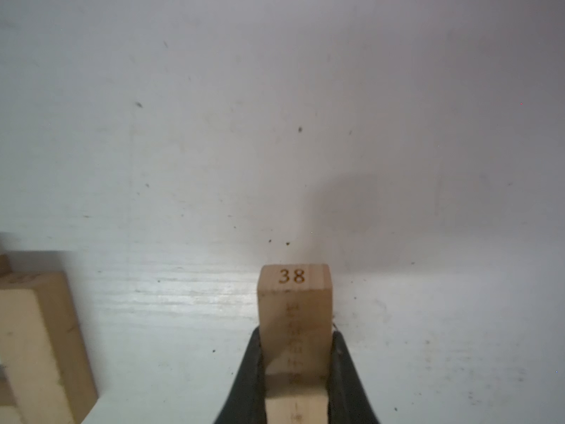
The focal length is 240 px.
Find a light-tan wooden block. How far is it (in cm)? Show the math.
Pixel: (294, 287)
Opposite edges: (261, 344), (331, 343)
Apparent span = √((331 − 261)² + (344 − 343)²) = 70 px
Real span ≈ 2.3 cm
Distance from the camera = focal length × real span ÷ apparent span = 240 × 2.3 ÷ 70 = 7.9 cm
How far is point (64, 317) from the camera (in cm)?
11.2
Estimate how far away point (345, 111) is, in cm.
10.0
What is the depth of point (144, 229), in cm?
10.8
